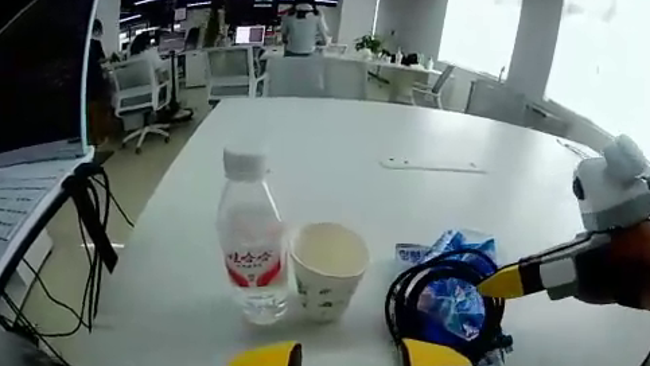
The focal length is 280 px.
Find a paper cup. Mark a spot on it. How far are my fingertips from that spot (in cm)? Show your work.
Where the fingertips would meet: at (344, 329), depth ≈ 12.4 cm
Paper cup: at (329, 254), depth ≈ 27.5 cm
Forward = object depth − fingertip depth = 27.5 − 12.4 = 15.1 cm
Right of the fingertips ≈ -1.8 cm
Down from the fingertips ≈ -1.7 cm
Straight-line distance = √(forward² + right² + down²) = √(15.1² + (-1.8)² + (-1.7)²) = 15.3 cm
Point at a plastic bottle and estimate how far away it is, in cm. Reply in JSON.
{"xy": [250, 228], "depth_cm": 19.1}
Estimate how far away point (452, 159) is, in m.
0.684
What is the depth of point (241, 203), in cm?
18.4
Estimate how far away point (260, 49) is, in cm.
268.5
